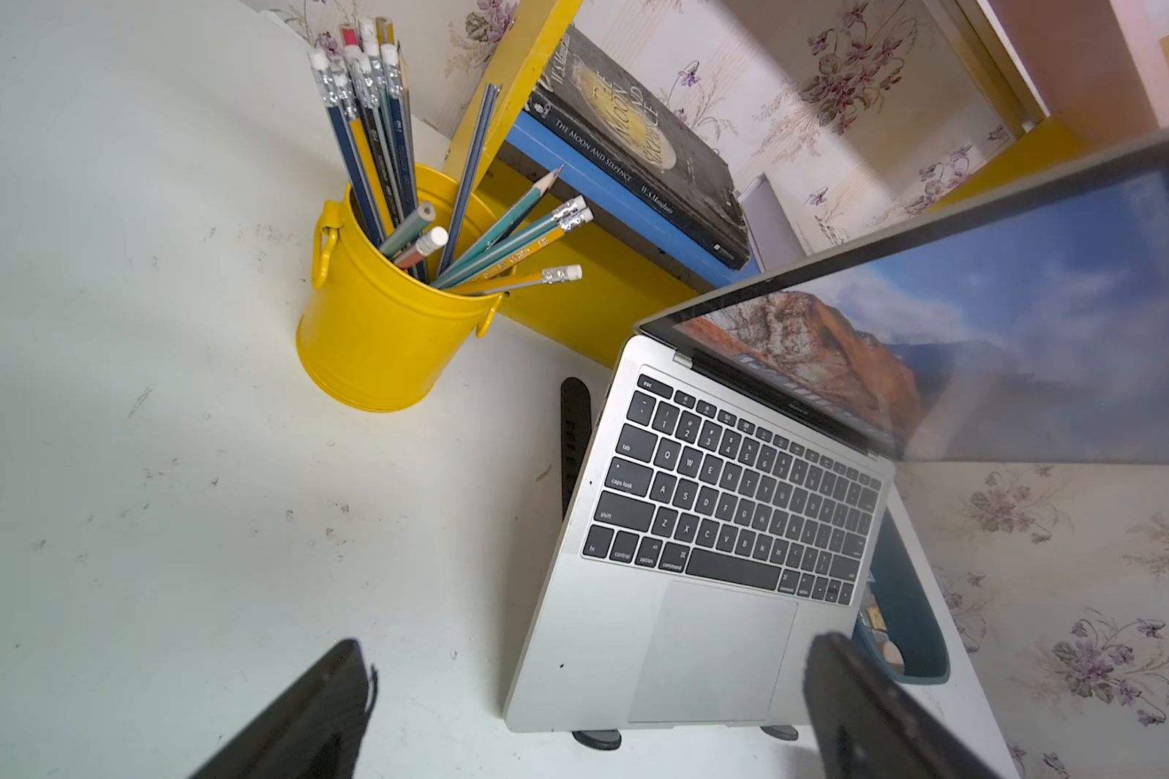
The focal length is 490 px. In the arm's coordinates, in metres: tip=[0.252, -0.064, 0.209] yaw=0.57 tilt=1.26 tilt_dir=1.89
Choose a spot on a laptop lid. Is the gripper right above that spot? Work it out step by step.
Laptop lid: at (1053, 322)
Going straight down, the gripper lands at: (311, 749)
Offset right in the picture ≈ 0.134 m
Offset up in the picture ≈ 0.101 m
Picture right, in the arm's axes = (cos(yaw), sin(yaw)) = (cos(0.57), sin(0.57)) = (0.842, 0.540)
Picture up, in the arm's axes = (-sin(yaw), cos(yaw)) = (-0.540, 0.842)
Move = offset right × picture right + offset up × picture up = 0.134 × (0.842, 0.540) + 0.101 × (-0.540, 0.842) = (0.058, 0.157) m
Target = tip + move = (0.252, -0.064) + (0.058, 0.157) = (0.310, 0.093) m
Length of the move = √(0.058² + 0.157²) = 0.167 m
Lined up (within 0.02 m)? 0.167 ≥ 0.02, so no
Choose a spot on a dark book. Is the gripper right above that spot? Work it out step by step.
Dark book: at (590, 103)
Going straight down, the gripper lands at: (311, 749)
Offset right in the picture ≈ 0.029 m
Offset up in the picture ≈ 0.363 m
Picture right, in the arm's axes = (cos(yaw), sin(yaw)) = (cos(0.57), sin(0.57)) = (0.842, 0.540)
Picture up, in the arm's axes = (-sin(yaw), cos(yaw)) = (-0.540, 0.842)
Move = offset right × picture right + offset up × picture up = 0.029 × (0.842, 0.540) + 0.363 × (-0.540, 0.842) = (-0.172, 0.321) m
Target = tip + move = (0.252, -0.064) + (-0.172, 0.321) = (0.080, 0.257) m
Length of the move = √((-0.172)² + 0.321²) = 0.364 m
Lined up (within 0.02 m)? 0.364 ≥ 0.02, so no
